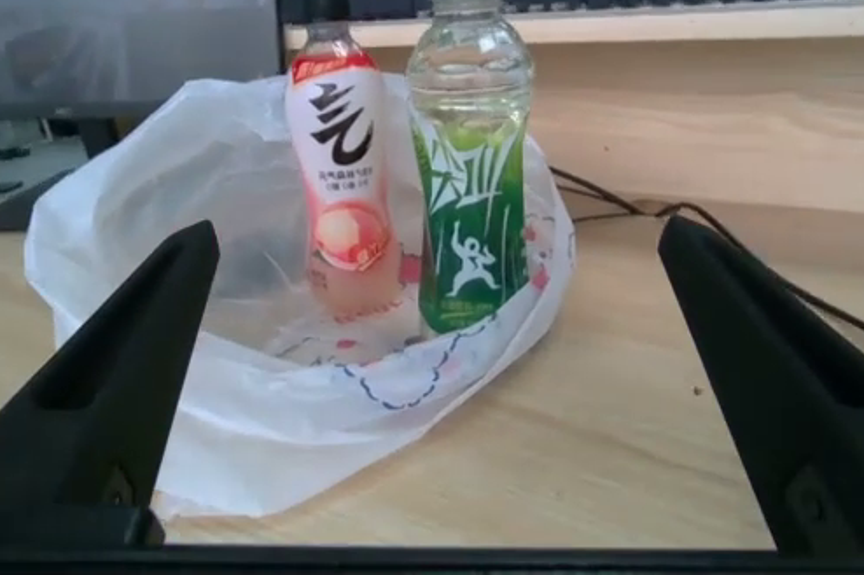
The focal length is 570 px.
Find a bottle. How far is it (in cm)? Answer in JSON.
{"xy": [471, 62], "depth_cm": 27.8}
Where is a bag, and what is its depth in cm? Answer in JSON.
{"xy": [317, 392], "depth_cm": 30.0}
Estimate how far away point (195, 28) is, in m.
0.570
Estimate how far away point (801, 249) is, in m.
0.460
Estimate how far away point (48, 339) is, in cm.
41.0
